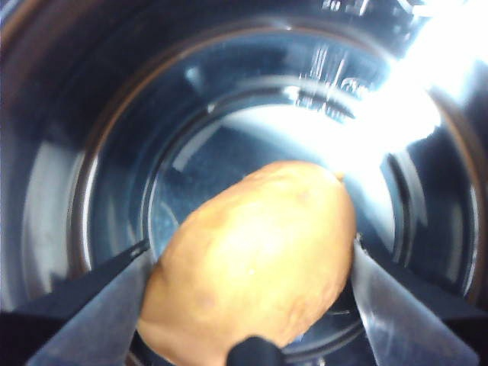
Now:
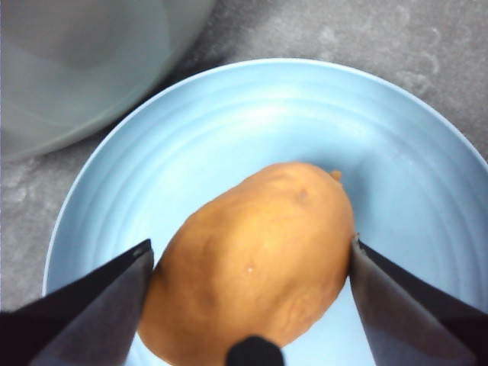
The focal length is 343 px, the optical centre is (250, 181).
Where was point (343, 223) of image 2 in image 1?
moved
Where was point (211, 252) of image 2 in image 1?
moved
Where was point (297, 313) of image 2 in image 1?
moved
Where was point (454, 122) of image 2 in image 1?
out of view
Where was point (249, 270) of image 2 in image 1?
moved
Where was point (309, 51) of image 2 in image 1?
out of view
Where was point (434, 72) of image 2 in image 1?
out of view
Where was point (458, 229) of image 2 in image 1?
out of view
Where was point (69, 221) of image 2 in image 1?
out of view
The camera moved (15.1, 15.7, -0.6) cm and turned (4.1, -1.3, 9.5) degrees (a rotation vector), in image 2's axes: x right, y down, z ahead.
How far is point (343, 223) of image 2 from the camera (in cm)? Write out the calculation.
In image 1: it moved, so can't triangulate
Estimated depth ~ 12.3 cm
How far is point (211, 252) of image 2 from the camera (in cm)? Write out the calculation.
In image 1: it moved, so can't triangulate
Estimated depth ~ 10.3 cm
